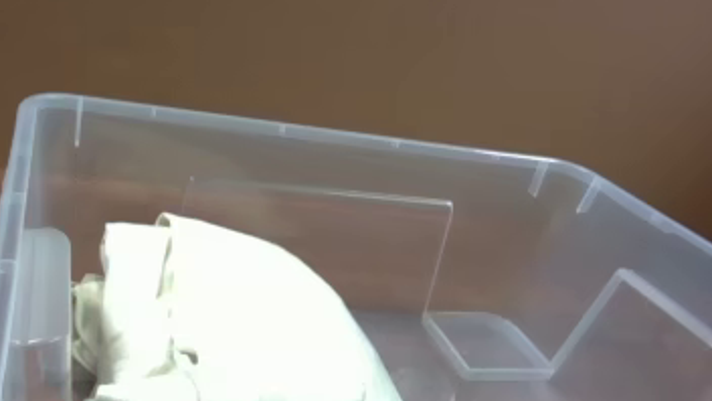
Input: Next, the distance between point (508,262) and point (340,35). Use millimetres. A rough figure will do. Reply in plain English.
Output: The 3D distance between point (508,262) and point (340,35) comes to 243 millimetres.
Input: Let me know the depth of point (278,167). Use millimetres. A rough figure will do. Reply in plain English.
Output: Point (278,167) appears at a camera distance of 409 millimetres.
Input: What's the depth to point (636,345)? Use millimetres. A rough figure will do. Reply in plain English.
Output: The camera is separated from point (636,345) by 428 millimetres.
Input: Guess how far point (316,349) is from the lens. Use millimetres. A rough figure will do. Reply in plain English.
Output: Point (316,349) sits 291 millimetres from the camera.
Input: Taking depth into account, what's the distance between point (49,163) and point (636,345)? Use millimetres. A rough figure will do. Reply in plain English.
Output: A string stretched from point (49,163) to point (636,345) would measure 367 millimetres.
